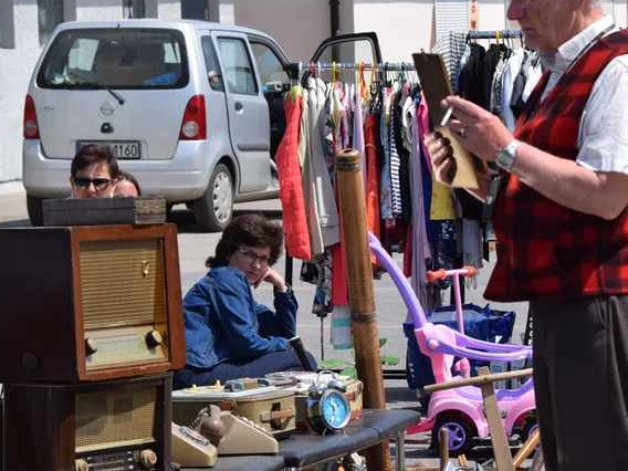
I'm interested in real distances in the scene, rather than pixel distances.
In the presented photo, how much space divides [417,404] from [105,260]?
7820 millimetres

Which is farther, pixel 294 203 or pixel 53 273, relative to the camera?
pixel 294 203

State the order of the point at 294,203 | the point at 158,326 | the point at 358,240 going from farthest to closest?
the point at 294,203 > the point at 358,240 > the point at 158,326

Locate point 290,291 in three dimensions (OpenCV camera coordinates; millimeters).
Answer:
(-106, 250, 14659)

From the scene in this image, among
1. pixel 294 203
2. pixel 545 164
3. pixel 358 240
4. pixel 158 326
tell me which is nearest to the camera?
pixel 545 164

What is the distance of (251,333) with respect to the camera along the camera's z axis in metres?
13.2

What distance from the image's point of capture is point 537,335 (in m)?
8.39

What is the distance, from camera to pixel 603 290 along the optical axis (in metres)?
8.09

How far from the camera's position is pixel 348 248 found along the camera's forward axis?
12.1 m

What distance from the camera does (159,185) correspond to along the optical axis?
3055 centimetres

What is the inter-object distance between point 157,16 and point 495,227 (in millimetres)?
36737

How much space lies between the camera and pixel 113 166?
47.0 feet

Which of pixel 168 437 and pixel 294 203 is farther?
pixel 294 203

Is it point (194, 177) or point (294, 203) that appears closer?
point (294, 203)

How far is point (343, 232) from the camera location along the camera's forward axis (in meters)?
12.3

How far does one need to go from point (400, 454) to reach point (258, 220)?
7.52 ft

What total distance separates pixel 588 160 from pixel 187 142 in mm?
22513

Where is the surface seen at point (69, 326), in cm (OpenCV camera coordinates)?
(-66, 25, 883)

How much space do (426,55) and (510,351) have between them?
6442 mm

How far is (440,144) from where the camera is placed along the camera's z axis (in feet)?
27.4

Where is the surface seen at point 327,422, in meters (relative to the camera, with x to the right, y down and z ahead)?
(0.05, 0.62, 10.86)

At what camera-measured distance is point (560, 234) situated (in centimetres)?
812

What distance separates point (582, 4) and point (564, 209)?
0.55m
